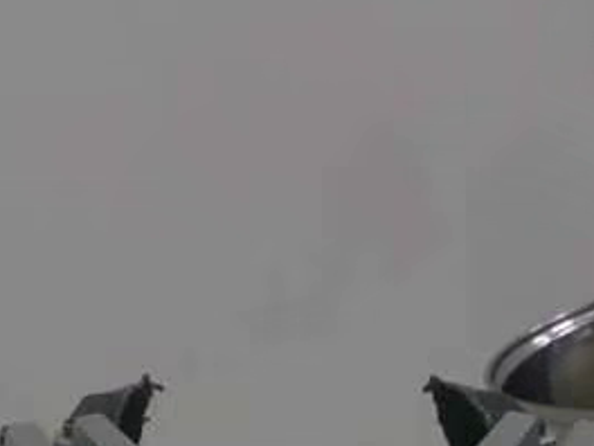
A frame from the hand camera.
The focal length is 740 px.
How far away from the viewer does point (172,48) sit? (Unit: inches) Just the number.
24.7
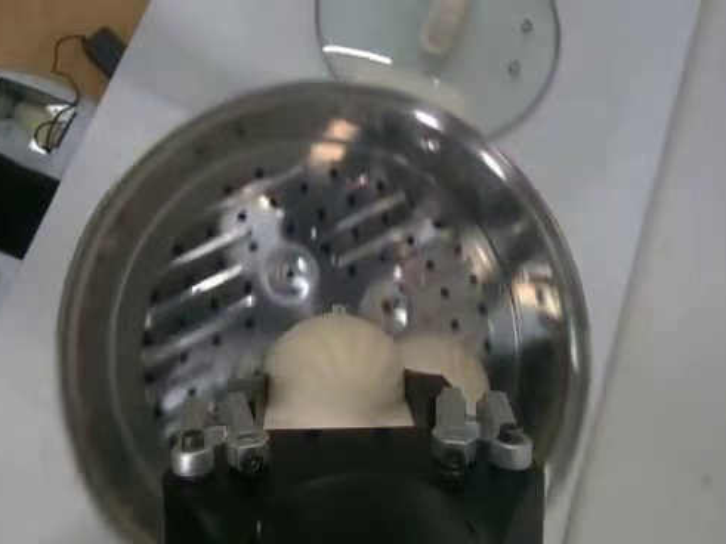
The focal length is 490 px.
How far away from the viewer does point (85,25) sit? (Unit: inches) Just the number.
47.7
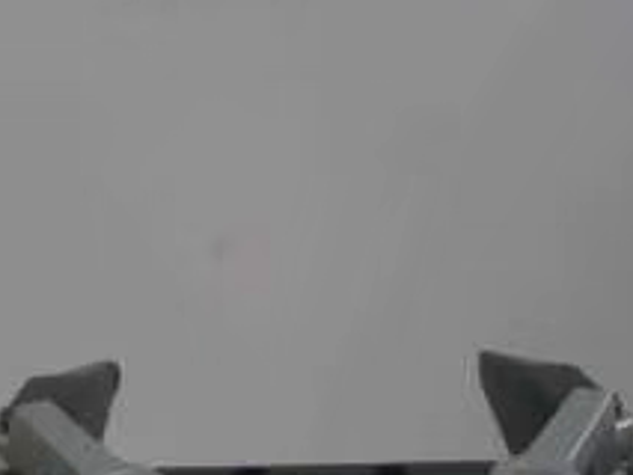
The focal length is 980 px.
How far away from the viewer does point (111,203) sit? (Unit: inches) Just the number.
16.2
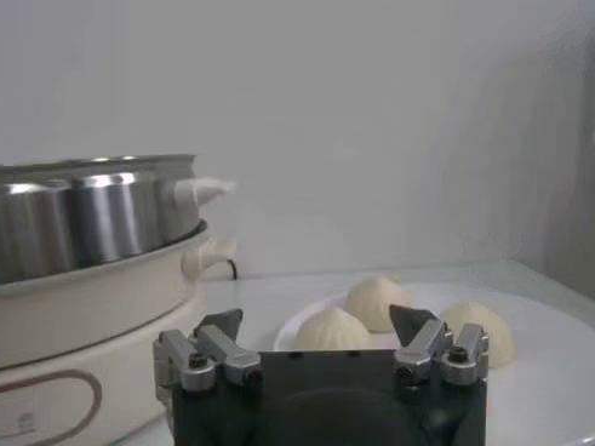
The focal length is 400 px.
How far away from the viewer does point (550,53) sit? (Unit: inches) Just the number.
25.8
